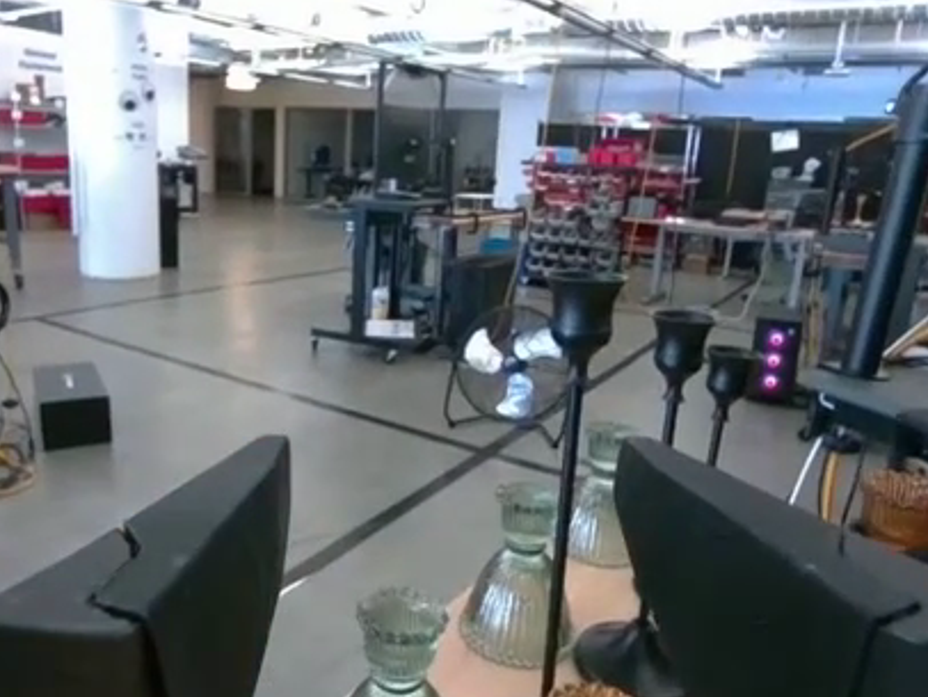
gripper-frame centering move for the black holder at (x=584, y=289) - right by 65 millimetres, then down by 25 millimetres
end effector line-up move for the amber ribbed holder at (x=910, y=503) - right by 237 millimetres, then down by 138 millimetres
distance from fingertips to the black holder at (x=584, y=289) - 195 millimetres
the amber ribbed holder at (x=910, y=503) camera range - 349 millimetres
